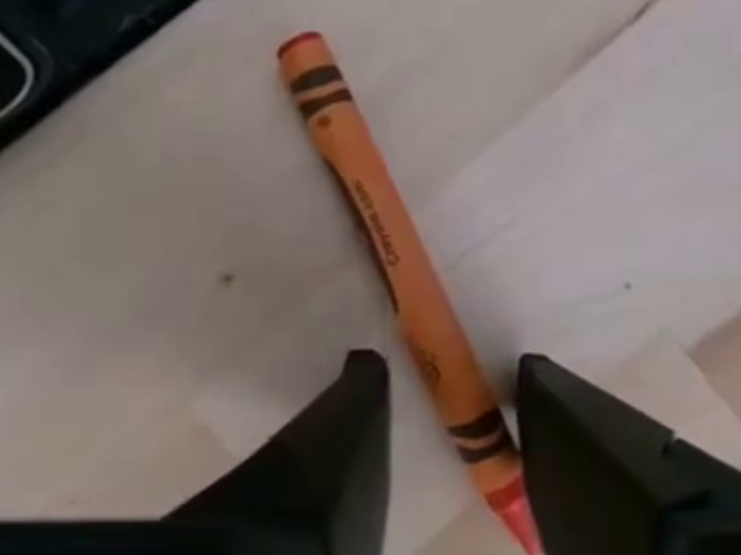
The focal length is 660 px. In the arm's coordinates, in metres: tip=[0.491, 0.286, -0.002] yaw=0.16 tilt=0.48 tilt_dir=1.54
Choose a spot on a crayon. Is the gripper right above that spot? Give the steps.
Crayon: pixel (438, 343)
Where the gripper would land: (463, 380)
Gap right in the image: about -0.006 m
Gap up in the image: about 0.007 m
Image right, in the arm's axes = (cos(yaw), sin(yaw)) = (cos(0.16), sin(0.16)) = (0.987, 0.159)
Image up, in the arm's axes = (-sin(yaw), cos(yaw)) = (-0.159, 0.987)
Move = gap right * image right + gap up * image up = -0.006 * (0.987, 0.159) + 0.007 * (-0.159, 0.987) = (-0.007, 0.006) m
New position = tip + move = (0.491, 0.286) + (-0.007, 0.006) = (0.484, 0.292) m
Length of the move = sqrt((-0.007)^2 + 0.006^2) = 0.009 m
Lined up (within 0.02 m)? 0.009 < 0.02, so yes
